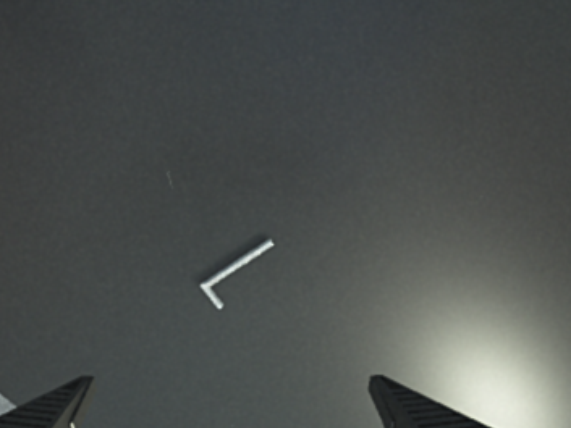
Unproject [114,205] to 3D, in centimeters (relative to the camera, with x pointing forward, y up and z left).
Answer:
(21.7, 0.5, 8.7)

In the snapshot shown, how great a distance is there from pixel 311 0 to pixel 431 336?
197 mm

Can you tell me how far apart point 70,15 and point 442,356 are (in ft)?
0.932

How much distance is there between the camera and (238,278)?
0.766 ft

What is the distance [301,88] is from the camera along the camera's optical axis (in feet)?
0.699

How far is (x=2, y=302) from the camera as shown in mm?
223

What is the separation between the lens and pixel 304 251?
23.4 cm

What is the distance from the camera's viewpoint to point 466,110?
0.224 m

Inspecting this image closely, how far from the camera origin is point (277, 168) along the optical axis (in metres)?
0.222

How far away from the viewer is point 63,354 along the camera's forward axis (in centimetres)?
23.4

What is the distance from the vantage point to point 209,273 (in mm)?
231

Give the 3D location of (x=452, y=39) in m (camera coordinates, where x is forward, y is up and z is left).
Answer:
(0.214, 0.091, -0.088)
